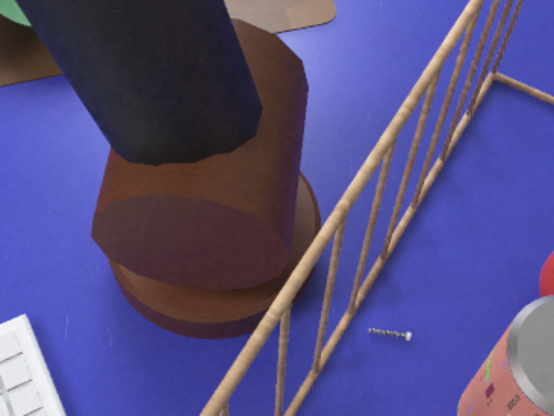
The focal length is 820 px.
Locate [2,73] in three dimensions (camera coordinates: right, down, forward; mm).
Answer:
(-210, -103, 626)

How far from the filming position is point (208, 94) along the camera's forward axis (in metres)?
0.37

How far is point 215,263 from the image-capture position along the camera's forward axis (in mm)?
452

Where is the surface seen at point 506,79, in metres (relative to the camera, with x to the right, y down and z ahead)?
(0.172, -0.097, 0.627)

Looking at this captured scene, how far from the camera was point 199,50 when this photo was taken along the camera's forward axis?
1.167 feet

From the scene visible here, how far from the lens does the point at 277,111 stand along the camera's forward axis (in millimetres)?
441

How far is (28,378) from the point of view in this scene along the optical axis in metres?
0.49

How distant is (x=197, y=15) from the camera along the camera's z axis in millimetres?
345

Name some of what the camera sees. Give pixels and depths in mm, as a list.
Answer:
- can (551,386): 386 mm

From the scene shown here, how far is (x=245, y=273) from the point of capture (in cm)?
45.8

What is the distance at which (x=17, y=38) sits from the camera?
0.64m
